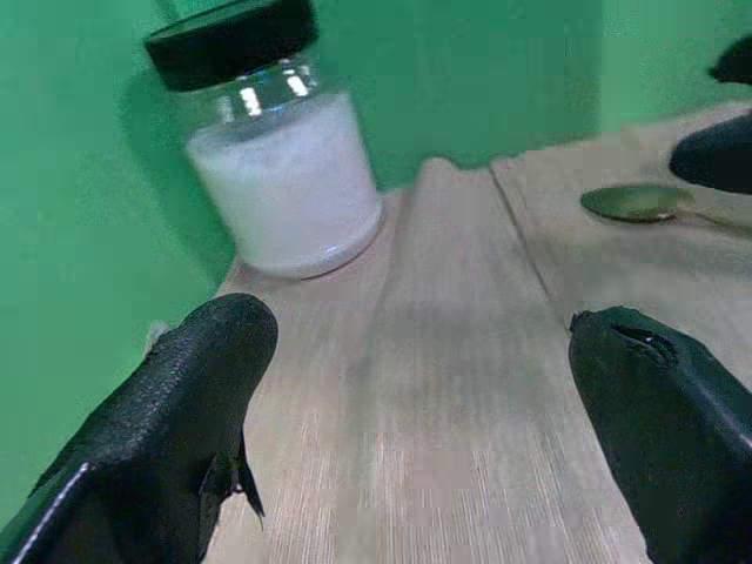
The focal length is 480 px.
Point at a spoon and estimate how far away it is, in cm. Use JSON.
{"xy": [625, 202], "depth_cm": 28.4}
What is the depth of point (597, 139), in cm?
35.2
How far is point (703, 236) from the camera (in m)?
0.25
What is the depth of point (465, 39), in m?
0.32
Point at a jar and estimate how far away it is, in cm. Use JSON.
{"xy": [275, 147], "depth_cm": 27.4}
